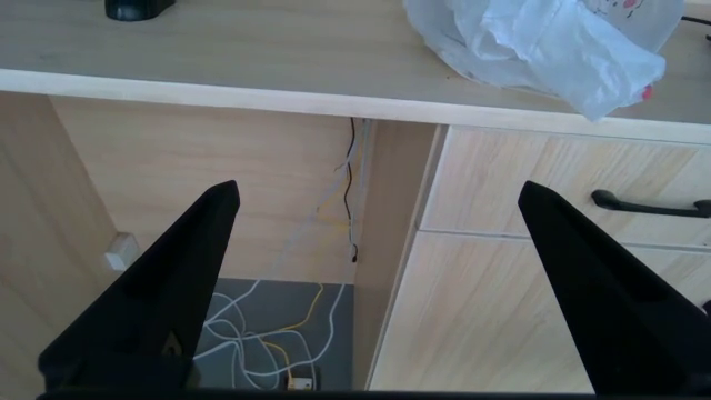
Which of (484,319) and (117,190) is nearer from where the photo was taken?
(484,319)

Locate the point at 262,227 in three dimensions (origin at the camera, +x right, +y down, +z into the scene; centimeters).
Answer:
(-26.1, 5.5, 104.0)

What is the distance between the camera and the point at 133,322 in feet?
0.234

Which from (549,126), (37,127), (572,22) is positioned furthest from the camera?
(37,127)

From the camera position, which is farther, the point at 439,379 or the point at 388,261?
the point at 439,379

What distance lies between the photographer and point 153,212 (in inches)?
39.22

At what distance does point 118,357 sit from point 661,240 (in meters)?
0.507

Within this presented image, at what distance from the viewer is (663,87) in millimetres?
344

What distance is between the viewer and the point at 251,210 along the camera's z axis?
0.993 meters

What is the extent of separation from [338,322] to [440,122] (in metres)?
0.925

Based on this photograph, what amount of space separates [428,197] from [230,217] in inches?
10.47

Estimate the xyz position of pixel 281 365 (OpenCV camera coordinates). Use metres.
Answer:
(-0.207, 0.446, 1.035)

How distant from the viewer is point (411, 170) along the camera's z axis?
41.1 centimetres

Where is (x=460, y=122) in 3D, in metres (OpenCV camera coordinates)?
(0.087, -0.070, 0.299)

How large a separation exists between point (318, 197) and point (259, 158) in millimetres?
182

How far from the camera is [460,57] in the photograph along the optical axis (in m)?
0.315

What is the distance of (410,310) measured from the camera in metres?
0.499

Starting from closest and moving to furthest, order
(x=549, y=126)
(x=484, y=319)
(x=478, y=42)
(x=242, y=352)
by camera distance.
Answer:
(x=478, y=42), (x=549, y=126), (x=484, y=319), (x=242, y=352)

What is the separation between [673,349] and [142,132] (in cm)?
94.6

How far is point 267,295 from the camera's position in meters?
1.168

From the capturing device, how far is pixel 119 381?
0.063 metres

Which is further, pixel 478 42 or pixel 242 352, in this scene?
pixel 242 352

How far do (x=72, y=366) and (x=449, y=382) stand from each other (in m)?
0.698
